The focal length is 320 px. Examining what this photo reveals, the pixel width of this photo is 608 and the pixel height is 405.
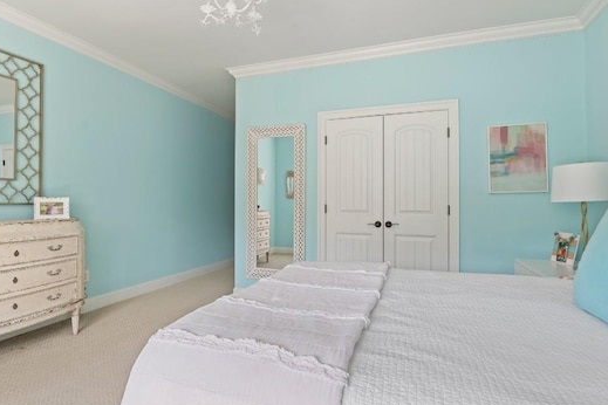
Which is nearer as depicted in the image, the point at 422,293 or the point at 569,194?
the point at 422,293

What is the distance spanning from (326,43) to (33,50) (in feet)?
8.54

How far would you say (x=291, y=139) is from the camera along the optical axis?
11.9 ft

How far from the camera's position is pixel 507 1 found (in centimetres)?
252

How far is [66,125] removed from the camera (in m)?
3.08

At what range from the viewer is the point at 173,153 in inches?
173

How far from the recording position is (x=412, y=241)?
3172mm

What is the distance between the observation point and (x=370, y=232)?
3.32 meters

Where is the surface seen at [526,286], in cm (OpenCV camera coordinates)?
(109, 41, 154)

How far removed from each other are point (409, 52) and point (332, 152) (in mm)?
1236

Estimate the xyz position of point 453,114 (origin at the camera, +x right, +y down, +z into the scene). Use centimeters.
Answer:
(144, -84, 306)

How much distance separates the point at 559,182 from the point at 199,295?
3.67 metres

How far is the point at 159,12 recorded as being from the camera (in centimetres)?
266

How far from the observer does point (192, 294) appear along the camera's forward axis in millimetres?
3872

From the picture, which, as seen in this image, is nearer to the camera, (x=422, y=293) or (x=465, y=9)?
(x=422, y=293)

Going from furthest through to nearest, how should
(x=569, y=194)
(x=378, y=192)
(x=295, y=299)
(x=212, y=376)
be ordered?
(x=378, y=192)
(x=569, y=194)
(x=295, y=299)
(x=212, y=376)

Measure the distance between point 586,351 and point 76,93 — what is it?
13.3 feet

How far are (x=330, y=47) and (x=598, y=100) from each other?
232cm

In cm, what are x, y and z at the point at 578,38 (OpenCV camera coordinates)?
(237, -142, 277)

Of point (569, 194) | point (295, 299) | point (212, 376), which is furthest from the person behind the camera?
point (569, 194)

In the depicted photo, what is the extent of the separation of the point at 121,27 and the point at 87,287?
2.50 meters

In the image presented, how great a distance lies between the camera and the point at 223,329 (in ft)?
3.24

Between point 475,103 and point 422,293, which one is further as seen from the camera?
point 475,103
